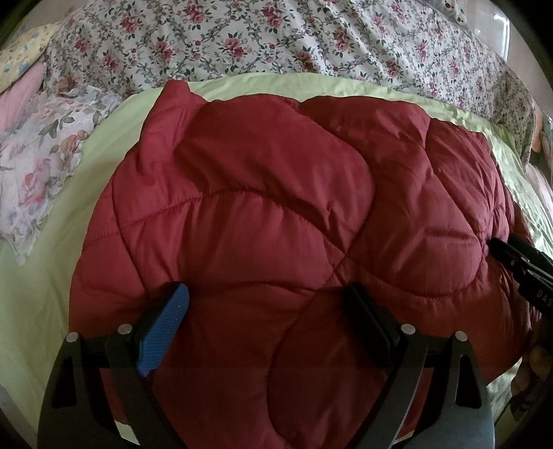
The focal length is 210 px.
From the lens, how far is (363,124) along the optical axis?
15.1cm

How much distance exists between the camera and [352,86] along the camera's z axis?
1.139 feet

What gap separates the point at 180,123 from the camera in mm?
148

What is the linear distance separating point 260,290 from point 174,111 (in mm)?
149

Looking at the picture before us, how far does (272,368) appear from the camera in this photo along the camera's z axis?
83mm

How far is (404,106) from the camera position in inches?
6.09

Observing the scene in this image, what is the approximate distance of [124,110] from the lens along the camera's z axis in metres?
0.313

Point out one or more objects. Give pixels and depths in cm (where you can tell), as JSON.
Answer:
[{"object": "dark red quilted padded garment", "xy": [269, 213], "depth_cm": 11.0}, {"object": "light green sheet", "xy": [44, 276]}]

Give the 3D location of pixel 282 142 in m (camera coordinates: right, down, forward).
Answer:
(0.010, -0.052, 0.125)

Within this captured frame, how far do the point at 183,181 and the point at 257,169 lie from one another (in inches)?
1.85

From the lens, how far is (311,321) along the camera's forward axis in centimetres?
9.4

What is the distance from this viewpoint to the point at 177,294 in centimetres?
9.4

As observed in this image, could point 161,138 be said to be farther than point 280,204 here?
Yes

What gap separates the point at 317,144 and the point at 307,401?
14.4 centimetres

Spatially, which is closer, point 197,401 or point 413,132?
point 197,401

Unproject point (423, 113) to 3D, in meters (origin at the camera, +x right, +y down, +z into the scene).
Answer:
(0.171, -0.123, 0.161)

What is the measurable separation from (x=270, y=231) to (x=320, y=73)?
41.8 centimetres

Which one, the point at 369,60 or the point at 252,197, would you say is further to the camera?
the point at 369,60
